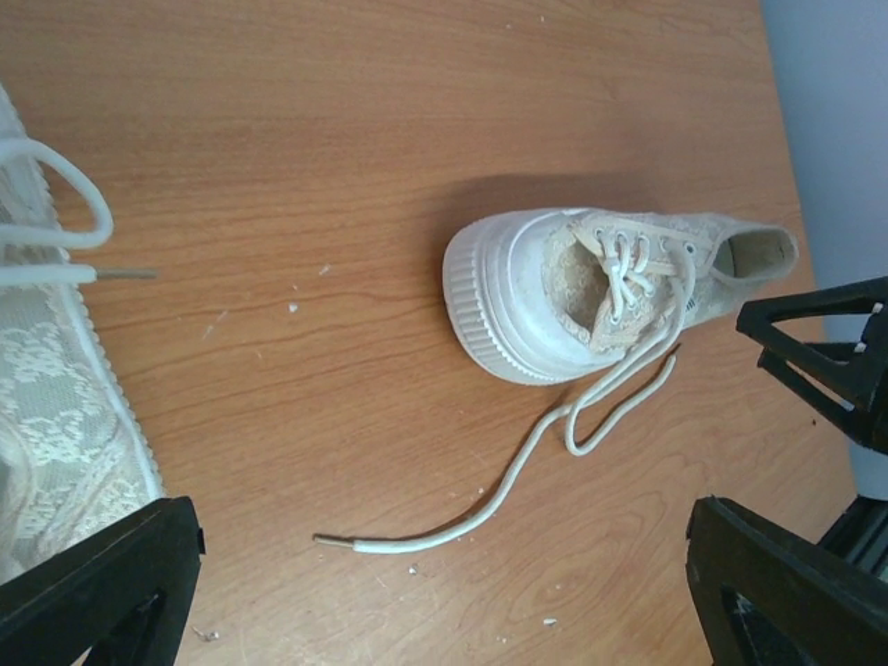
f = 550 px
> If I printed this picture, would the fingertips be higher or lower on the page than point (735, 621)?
The fingertips are higher in the picture.
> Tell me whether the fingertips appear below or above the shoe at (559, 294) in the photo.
In the photo, the fingertips are below the shoe at (559, 294).
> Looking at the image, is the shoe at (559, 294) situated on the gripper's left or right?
Confirmed: right.
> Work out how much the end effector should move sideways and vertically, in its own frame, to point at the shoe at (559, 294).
Move 6.1 cm to the right and 2.9 cm down.
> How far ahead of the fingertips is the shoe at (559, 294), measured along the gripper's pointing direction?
Estimated 19.6 cm.
